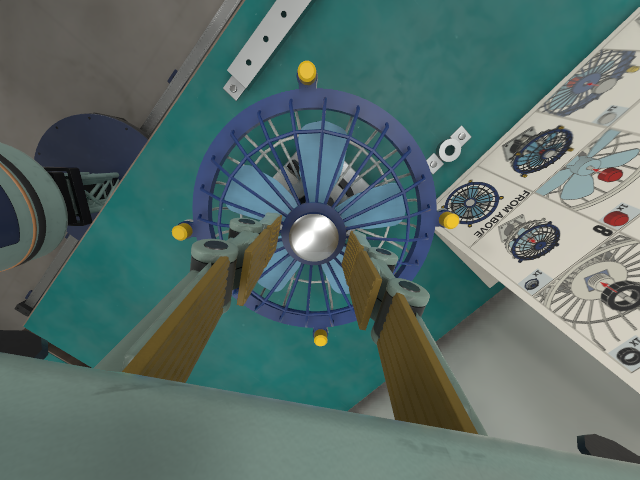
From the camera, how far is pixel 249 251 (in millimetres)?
129

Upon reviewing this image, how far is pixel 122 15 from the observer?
0.98m

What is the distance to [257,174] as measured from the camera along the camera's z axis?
0.28 meters

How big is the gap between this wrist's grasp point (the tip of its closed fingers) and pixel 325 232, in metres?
0.03

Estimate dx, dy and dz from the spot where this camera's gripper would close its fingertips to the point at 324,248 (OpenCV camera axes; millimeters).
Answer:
(10, 0, 30)

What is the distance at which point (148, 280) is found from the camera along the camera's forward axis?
45.7 centimetres

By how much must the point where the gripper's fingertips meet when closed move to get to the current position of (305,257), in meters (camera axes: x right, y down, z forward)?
(-0.007, 0.008, 0.032)

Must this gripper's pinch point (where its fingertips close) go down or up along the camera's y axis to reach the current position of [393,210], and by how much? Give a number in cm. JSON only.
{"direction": "up", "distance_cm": 4.1}

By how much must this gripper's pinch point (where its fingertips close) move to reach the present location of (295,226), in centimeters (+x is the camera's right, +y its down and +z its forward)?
(-1.5, -1.9, 2.4)

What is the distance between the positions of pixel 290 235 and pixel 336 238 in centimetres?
4.0

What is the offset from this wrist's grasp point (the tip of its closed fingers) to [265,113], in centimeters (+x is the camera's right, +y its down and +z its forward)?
(-4.5, -12.7, 4.4)

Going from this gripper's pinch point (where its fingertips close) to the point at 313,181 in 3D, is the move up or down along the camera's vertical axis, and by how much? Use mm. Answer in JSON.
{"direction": "up", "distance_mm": 70}

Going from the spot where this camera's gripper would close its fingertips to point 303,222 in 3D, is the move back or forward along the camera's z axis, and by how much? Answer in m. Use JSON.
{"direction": "forward", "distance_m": 0.023}

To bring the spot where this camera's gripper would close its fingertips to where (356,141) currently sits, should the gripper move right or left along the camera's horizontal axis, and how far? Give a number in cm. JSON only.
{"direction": "right", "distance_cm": 3.7}

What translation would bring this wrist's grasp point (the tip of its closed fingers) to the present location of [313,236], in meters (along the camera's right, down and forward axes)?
(0.001, -0.011, 0.026)

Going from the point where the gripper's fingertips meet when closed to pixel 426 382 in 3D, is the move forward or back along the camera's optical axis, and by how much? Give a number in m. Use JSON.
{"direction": "back", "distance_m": 0.120}

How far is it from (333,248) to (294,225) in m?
0.04

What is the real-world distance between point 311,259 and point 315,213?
0.137 feet

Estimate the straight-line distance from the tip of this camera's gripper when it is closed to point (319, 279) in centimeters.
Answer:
26.4

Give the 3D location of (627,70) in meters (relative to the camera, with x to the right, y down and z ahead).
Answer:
(0.371, -0.205, 0.313)
